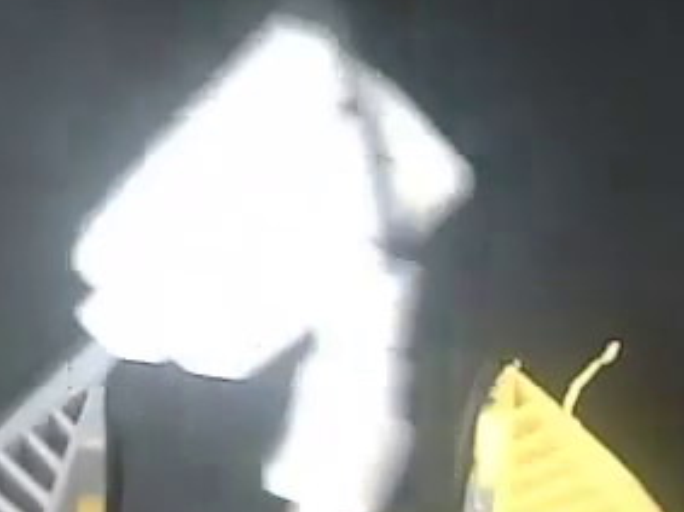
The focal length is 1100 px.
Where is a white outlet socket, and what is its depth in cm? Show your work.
Position in the image: (257, 230)
Endpoints: (220, 377), (445, 145)
Span in the image = √((445 - 220)² + (377 - 145)²) = 323 px
Actual span ≈ 5.0 cm
Depth = focal length × actual span / span in the image = 1100 × 5.0 / 323 = 17.0 cm
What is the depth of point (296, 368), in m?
0.177
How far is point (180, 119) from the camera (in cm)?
16.7
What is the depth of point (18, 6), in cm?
16.3
